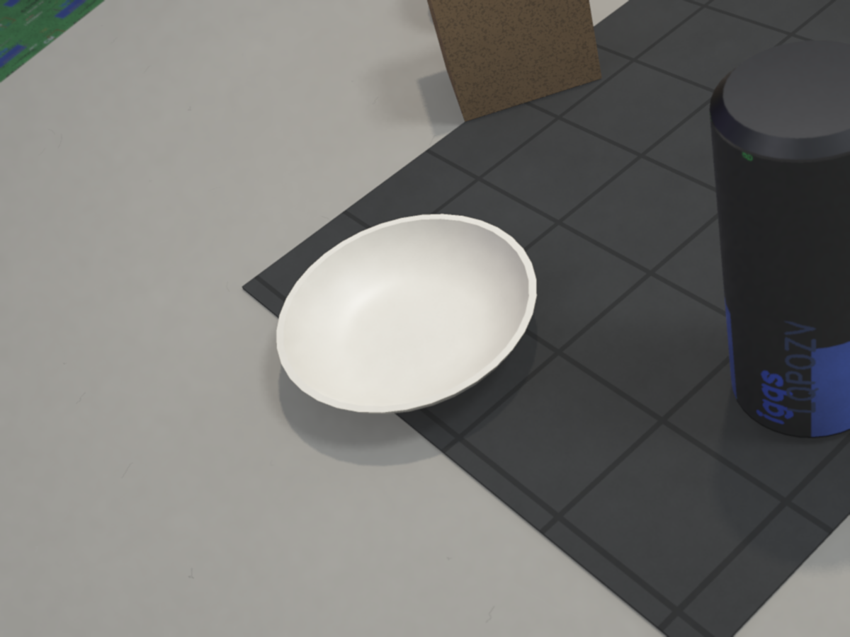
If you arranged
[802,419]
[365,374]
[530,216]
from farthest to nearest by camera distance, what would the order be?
[530,216] > [365,374] > [802,419]

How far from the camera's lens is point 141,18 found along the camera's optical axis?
739 mm

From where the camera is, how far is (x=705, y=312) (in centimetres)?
43.9

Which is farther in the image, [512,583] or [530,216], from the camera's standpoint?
[530,216]

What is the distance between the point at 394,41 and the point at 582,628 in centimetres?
38.9

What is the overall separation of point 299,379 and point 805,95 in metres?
0.22

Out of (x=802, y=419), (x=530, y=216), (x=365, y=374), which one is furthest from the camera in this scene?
(x=530, y=216)

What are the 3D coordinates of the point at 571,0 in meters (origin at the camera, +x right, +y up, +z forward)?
(0.070, 0.153, 0.527)

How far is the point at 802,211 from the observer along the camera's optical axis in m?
0.31

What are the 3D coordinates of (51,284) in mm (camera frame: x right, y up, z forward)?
(-191, 17, 562)

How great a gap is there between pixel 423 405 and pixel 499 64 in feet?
0.69

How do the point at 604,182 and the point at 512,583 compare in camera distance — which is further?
the point at 604,182

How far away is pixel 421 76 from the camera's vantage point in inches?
23.93

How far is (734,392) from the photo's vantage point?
0.40m

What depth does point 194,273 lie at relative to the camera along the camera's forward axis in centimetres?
54.0

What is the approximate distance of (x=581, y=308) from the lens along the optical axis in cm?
45.7

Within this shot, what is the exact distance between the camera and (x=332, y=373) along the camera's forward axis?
457mm

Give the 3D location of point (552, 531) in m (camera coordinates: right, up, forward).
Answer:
(0.045, -0.075, 0.388)

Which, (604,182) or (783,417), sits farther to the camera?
(604,182)

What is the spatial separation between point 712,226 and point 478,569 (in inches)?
7.28

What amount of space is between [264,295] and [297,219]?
54 mm

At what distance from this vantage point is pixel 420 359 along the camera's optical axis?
45.4 centimetres
